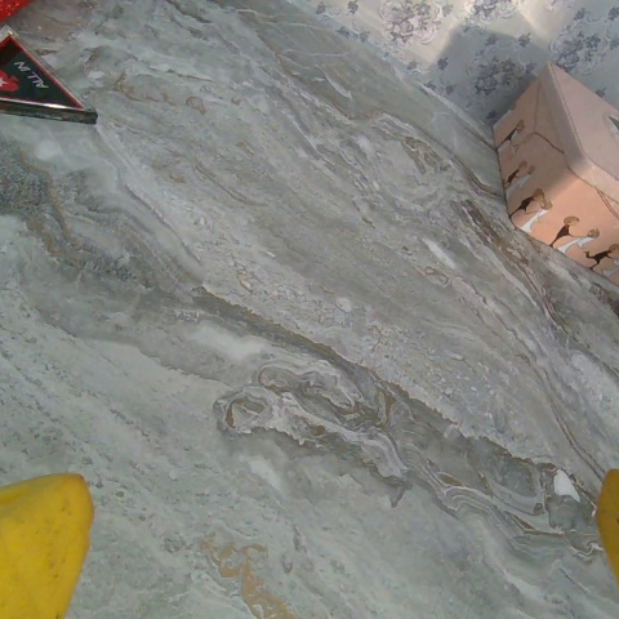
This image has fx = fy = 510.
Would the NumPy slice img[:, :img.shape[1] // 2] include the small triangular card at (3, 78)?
yes
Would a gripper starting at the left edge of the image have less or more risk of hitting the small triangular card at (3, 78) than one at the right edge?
more
